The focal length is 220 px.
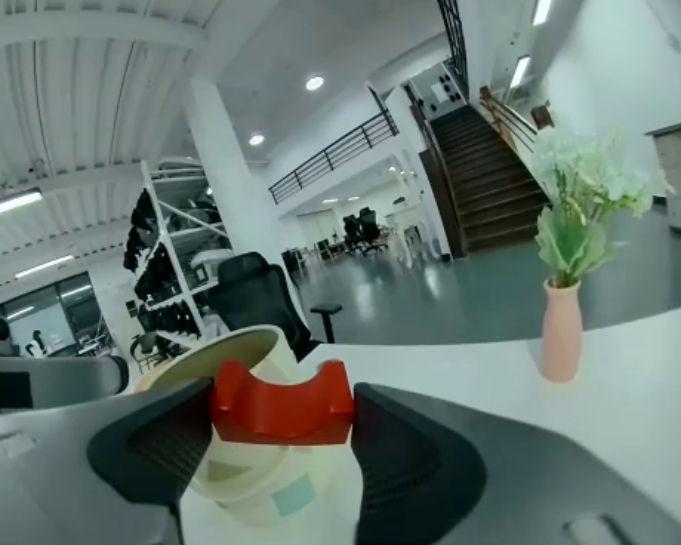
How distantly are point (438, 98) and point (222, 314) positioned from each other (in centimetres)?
663.0

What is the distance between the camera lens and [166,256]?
3.852ft

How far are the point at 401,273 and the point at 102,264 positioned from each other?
19.263 feet

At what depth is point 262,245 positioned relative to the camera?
4.810ft

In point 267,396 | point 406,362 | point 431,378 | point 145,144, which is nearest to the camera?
point 267,396

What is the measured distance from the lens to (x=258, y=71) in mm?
3341

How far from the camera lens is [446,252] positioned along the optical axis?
8.415 feet

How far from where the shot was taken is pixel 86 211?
1.97 metres

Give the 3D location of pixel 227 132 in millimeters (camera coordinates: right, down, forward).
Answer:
(-793, -1063, 1360)

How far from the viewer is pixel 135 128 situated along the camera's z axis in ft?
4.48

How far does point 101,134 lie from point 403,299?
331.7 cm

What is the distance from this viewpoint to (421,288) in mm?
2233

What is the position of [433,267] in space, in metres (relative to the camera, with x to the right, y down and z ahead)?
(1.099, -0.061, 2.667)

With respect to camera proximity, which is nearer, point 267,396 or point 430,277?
point 267,396

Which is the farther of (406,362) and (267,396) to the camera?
(406,362)

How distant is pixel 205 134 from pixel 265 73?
381.3 centimetres

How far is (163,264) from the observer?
3.854ft
